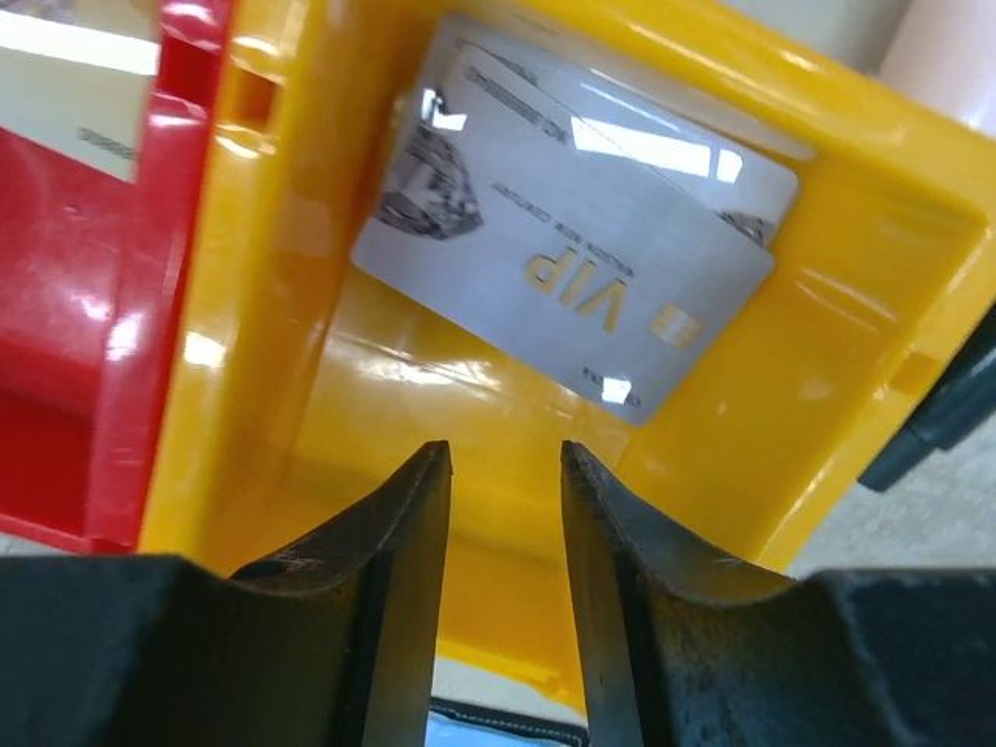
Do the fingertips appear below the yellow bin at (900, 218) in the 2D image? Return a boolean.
True.
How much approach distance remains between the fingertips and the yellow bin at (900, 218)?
0.9 centimeters in the pointing direction.
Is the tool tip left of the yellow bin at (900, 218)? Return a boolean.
true
